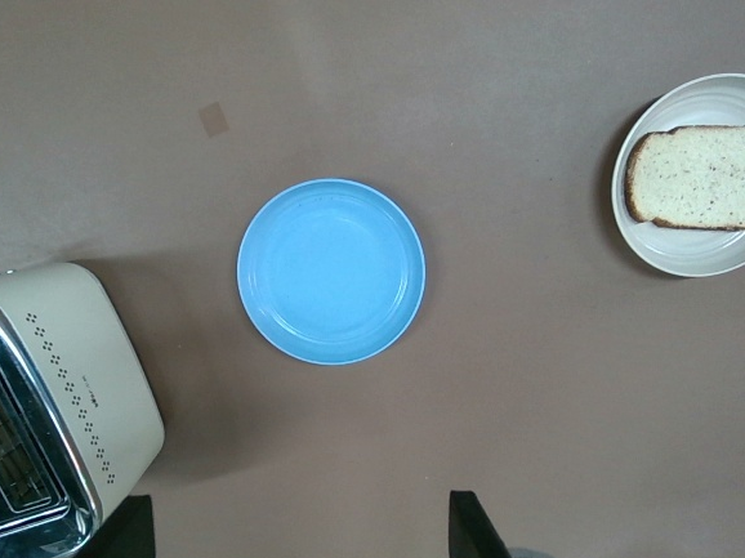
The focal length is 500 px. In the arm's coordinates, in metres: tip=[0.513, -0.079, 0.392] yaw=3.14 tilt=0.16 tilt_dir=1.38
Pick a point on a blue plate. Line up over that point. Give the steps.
Blue plate: at (330, 257)
Going straight down, the gripper lands at: (337, 285)
Offset right in the picture ≈ -0.007 m
Offset up in the picture ≈ 0.030 m
Picture right, in the arm's axes = (cos(yaw), sin(yaw)) = (cos(3.14), sin(3.14)) = (-1.000, 0.002)
Picture up, in the arm's axes = (-sin(yaw), cos(yaw)) = (-0.002, -1.000)
Move = offset right * picture right + offset up * picture up = -0.007 * (-1.000, 0.002) + 0.030 * (-0.002, -1.000) = (0.007, -0.030) m
Goal = tip + move = (0.513, -0.079) + (0.007, -0.030) = (0.520, -0.109) m
Length of the move = sqrt(0.007^2 + (-0.030)^2) = 0.031 m
Already lined up (within 0.02 m)? 0.031 >= 0.02, so no
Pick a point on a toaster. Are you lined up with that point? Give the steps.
Toaster: at (30, 367)
Going straight down, the gripper lands at: (337, 285)
Offset right in the picture ≈ -0.240 m
Offset up in the picture ≈ -0.030 m
Picture right, in the arm's axes = (cos(yaw), sin(yaw)) = (cos(3.14), sin(3.14)) = (-1.000, 0.002)
Picture up, in the arm's axes = (-sin(yaw), cos(yaw)) = (-0.002, -1.000)
Move = offset right * picture right + offset up * picture up = -0.240 * (-1.000, 0.002) + (-0.030) * (-0.002, -1.000) = (0.240, 0.030) m
Goal = tip + move = (0.513, -0.079) + (0.240, 0.030) = (0.753, -0.049) m
Length of the move = sqrt(0.240^2 + 0.030^2) = 0.242 m
Lined up (within 0.02 m)? 0.242 >= 0.02, so no
